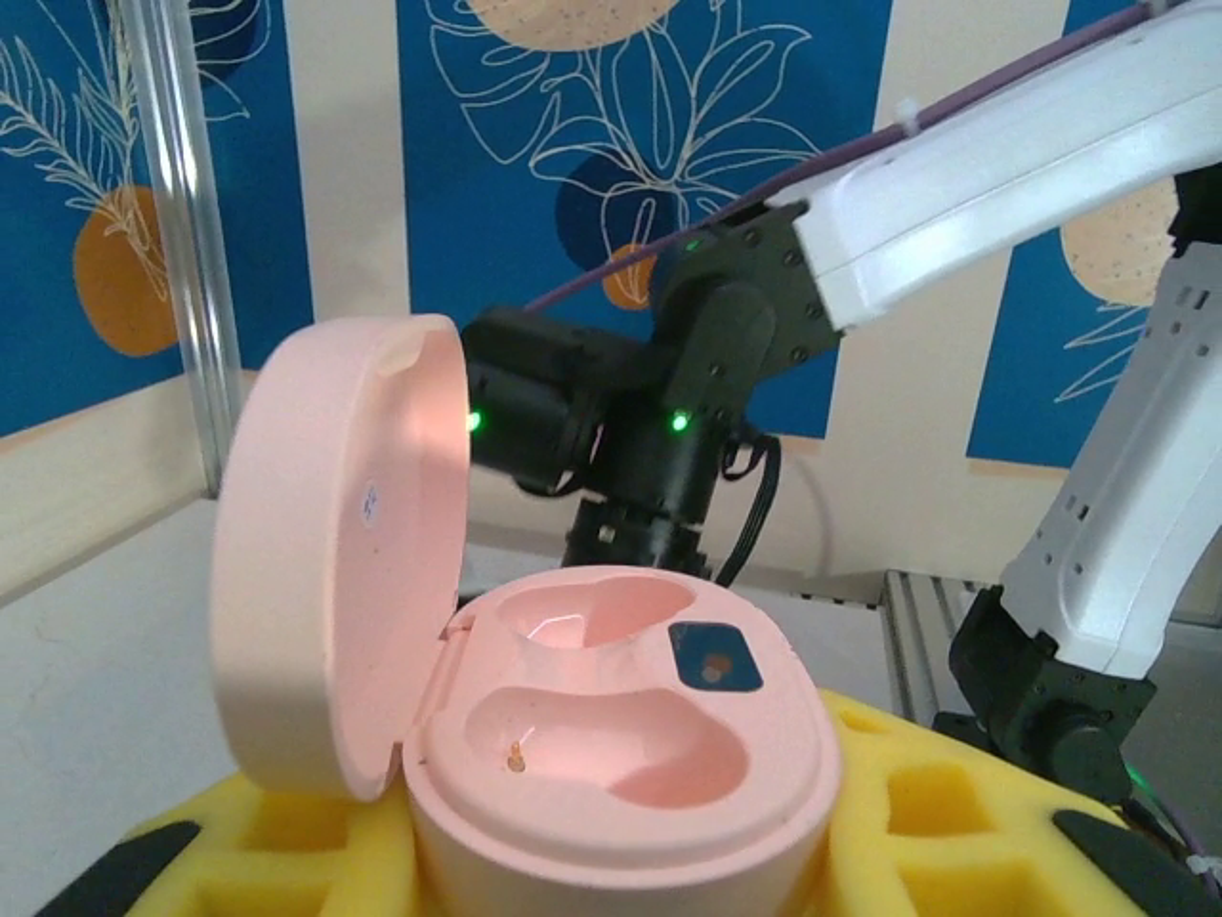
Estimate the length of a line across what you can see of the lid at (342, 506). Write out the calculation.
Real span ≈ 3.8 cm
Opposite edges: (312, 792), (363, 319)
Span in pixels = √((363 − 312)² + (792 − 319)²) = 476 px
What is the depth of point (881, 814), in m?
0.06
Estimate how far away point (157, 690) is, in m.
0.53
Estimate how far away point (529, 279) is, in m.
0.71
